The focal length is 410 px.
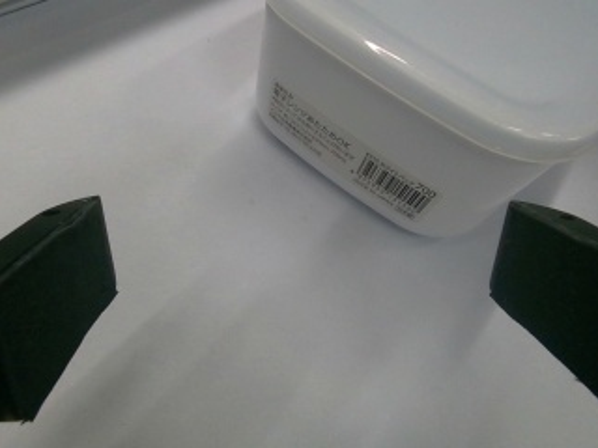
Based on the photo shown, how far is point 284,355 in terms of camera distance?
0.127 m

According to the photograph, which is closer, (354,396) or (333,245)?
(354,396)

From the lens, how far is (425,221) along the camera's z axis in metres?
0.147

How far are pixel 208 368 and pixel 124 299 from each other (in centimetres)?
3.4

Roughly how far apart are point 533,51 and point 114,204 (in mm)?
143

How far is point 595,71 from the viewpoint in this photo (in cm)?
12.4

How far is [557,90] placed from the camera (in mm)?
116

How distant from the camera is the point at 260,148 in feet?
0.548

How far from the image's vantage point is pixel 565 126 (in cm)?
10.8

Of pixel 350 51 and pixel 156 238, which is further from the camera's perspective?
pixel 156 238

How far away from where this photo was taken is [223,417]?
11.4 centimetres

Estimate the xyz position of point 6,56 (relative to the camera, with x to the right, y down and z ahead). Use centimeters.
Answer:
(-12.5, -7.2, 16.5)

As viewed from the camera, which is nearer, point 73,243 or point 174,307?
point 73,243

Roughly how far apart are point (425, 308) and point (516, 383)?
0.037 meters

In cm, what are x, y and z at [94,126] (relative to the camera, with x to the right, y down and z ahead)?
(-8.1, -3.9, 15.6)

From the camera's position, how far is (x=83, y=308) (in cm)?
7.6

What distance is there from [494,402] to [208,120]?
14.7 centimetres
